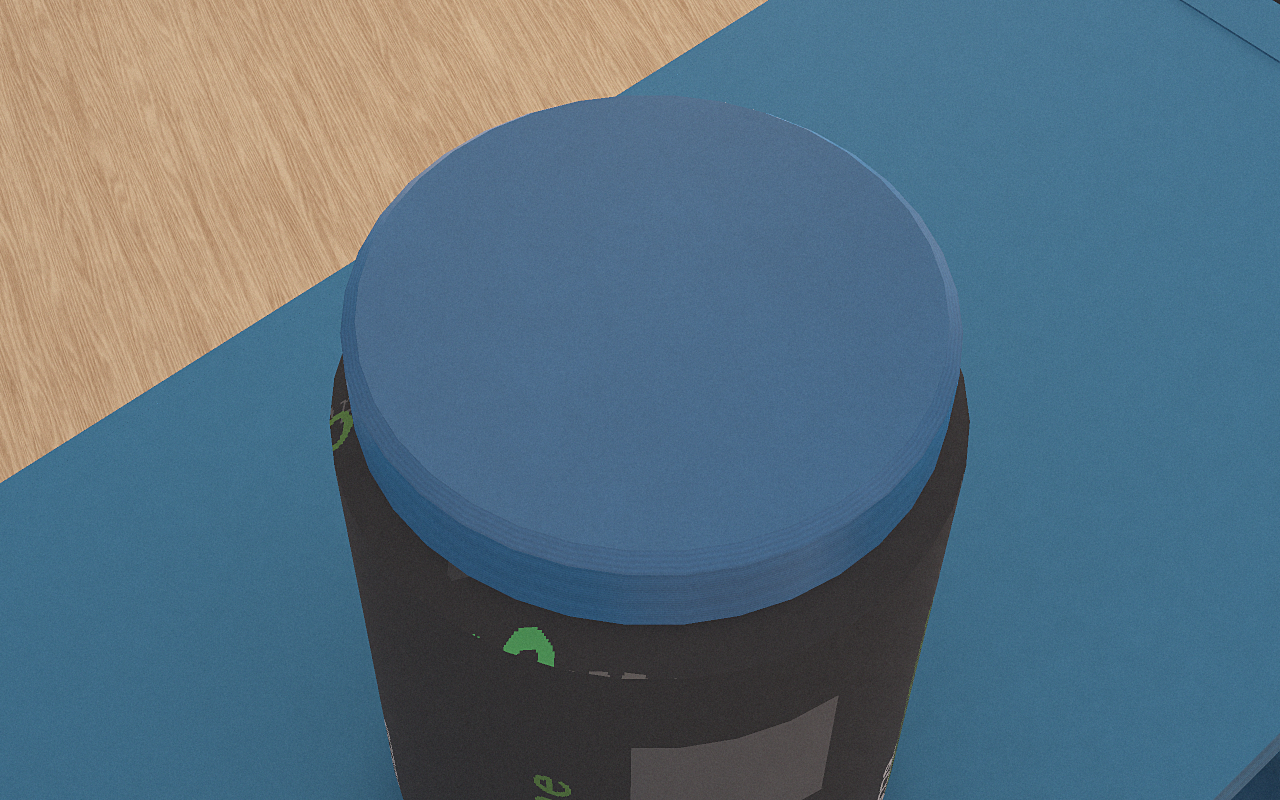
- distance camera to the jar seen at (648,458) (cm): 23.1
- the point at (280,769) distance to camera (cm): 33.0
- camera depth of the point at (593,708) (cm): 24.3
